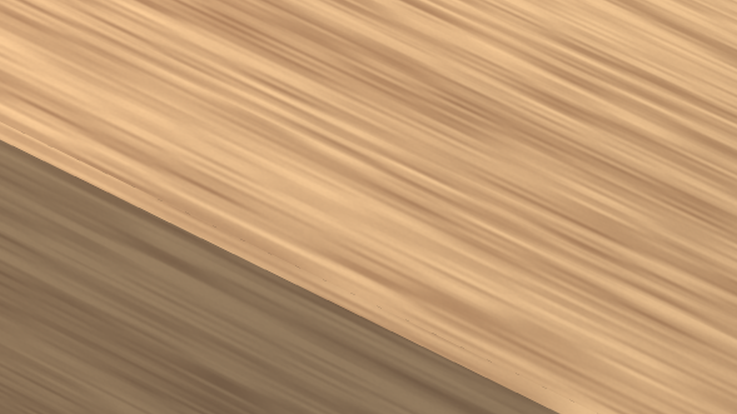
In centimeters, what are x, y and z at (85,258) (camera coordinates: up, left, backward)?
(-1.0, 5.4, -30.9)

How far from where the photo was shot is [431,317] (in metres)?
0.29

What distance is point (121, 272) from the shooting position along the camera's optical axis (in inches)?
12.12

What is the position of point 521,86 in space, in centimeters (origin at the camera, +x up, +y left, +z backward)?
(2.6, -3.3, -34.8)

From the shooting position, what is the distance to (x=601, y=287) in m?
0.31

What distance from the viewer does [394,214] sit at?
1.020 ft

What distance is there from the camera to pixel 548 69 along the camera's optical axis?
0.35 m

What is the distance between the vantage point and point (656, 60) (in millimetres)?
367

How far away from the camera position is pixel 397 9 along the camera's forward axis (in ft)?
1.17

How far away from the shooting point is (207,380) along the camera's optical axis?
31.8 centimetres

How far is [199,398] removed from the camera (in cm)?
32.2
